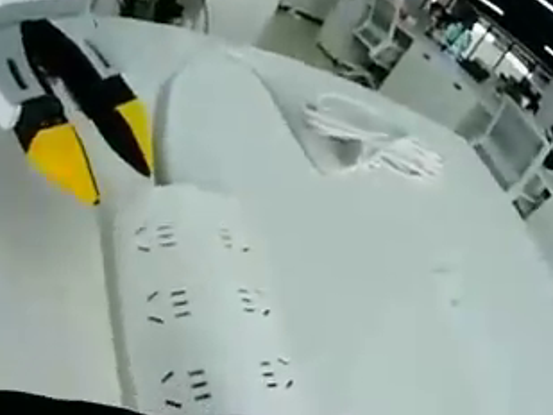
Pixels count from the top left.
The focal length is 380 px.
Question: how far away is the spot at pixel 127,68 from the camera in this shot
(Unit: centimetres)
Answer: 38.8

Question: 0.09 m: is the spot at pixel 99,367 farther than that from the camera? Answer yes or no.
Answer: yes

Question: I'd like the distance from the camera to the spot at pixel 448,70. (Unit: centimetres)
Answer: 241.0

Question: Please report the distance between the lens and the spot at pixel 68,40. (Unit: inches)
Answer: 7.7

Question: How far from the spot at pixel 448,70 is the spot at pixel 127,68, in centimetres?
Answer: 261.3

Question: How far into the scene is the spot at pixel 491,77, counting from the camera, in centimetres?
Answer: 332.6

